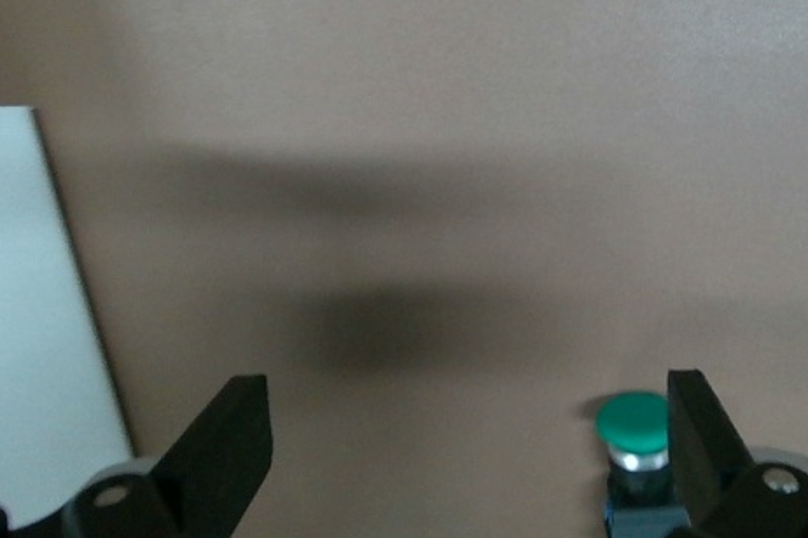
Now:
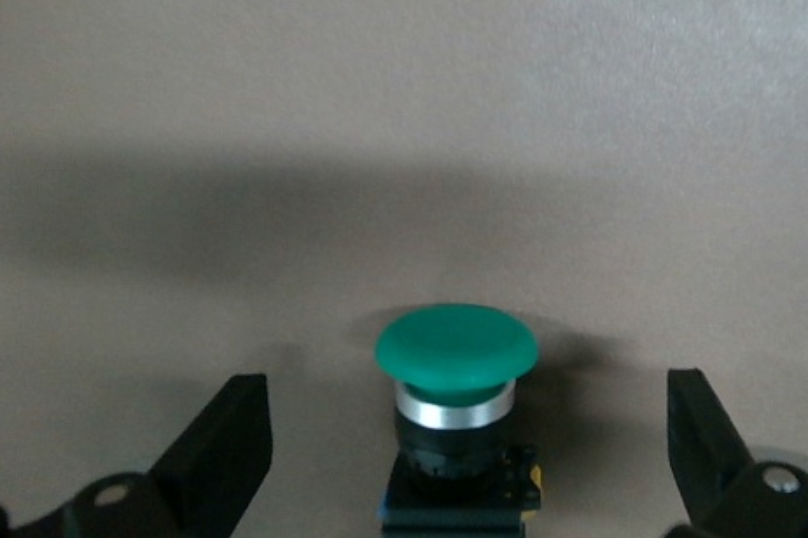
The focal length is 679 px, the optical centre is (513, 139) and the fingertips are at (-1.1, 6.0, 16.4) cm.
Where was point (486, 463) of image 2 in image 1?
[663, 485]
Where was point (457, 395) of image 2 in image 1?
[645, 451]
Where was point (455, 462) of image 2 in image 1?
[648, 486]
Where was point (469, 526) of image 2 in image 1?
[656, 518]
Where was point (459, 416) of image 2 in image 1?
[647, 462]
